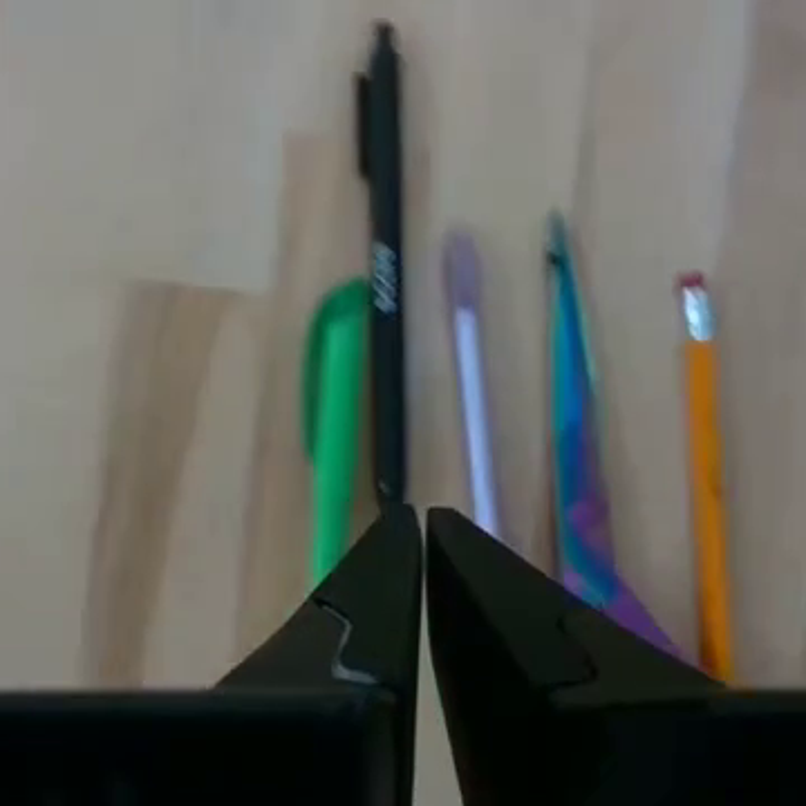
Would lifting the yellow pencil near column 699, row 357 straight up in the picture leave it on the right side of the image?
yes

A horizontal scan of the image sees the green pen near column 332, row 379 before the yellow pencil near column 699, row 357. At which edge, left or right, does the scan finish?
right

